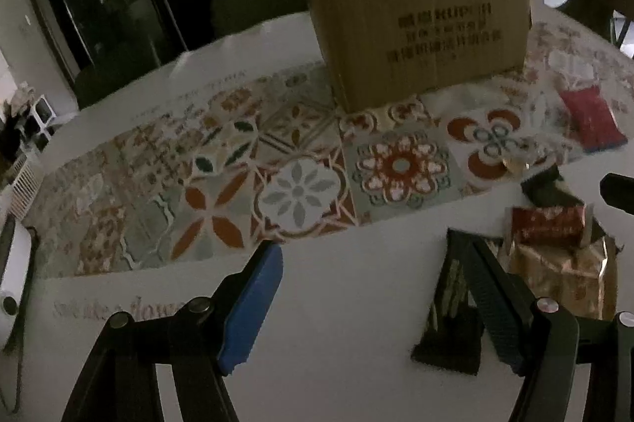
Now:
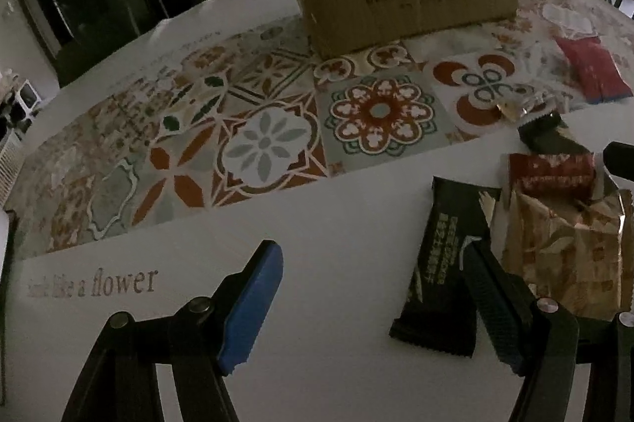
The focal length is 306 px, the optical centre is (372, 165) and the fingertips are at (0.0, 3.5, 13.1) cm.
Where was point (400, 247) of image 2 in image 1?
[418, 289]
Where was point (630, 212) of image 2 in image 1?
[614, 255]
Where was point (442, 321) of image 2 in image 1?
[453, 345]
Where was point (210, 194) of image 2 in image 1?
[249, 236]
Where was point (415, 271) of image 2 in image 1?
[432, 307]
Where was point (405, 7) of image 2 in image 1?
[422, 64]
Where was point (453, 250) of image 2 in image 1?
[463, 289]
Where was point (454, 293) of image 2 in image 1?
[462, 324]
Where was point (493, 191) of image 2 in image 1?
[497, 240]
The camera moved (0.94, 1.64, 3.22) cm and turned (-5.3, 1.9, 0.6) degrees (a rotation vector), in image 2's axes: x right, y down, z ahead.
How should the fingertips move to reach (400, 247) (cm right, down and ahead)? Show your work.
In image 1: (418, 289)
Lens distortion: small
Without the rotation = (418, 289) rotated by (5.3, -1.9, -0.6) degrees = (407, 256)
Disparity in y = 256 - 247 = 9 px, too small to triangulate
Depth ≈ 15.6 cm
Right of the camera = (x - centre x) · depth / focal length = (400 - 372) · 15.6 / 306 = 1.4 cm
Down from the camera = (y - centre y) · depth / focal length = (247 - 165) · 15.6 / 306 = 4.2 cm
Offset = (right, down, depth) - fingertips = (1.4, 4.2, 15.6) - (0.0, 3.5, 13.1) = (1.4, 0.7, 2.5) cm
Between the fingers? no
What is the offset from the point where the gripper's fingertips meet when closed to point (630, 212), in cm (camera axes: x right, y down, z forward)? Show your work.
In image 1: (614, 255)
Lens distortion: significant, but it mostly cancels in the depth
Without the rotation = (614, 255) rotated by (5.3, -1.9, -0.6) degrees = (594, 221)
Disparity in x = 594 - 630 = -36 px
Pixels from centre = 594 - 372 = 222 px
Depth = (focal length · move right - pixels from centre · move ahead) / disparity = (306 · 0.94 - 222 · 3.22) / (-36) = (287.64 - 714.84) / (-36) = -427.2 / (-36) = 11.9 cm
Right of the camera ≈ 13.8 cm
Down from the camera ≈ 2.5 cm
Offset = (right, down, depth) - fingertips = (13.8, 2.5, 11.9) - (0.0, 3.5, 13.1) = (13.8, -1.0, -1.2) cm
Between the fingers? no
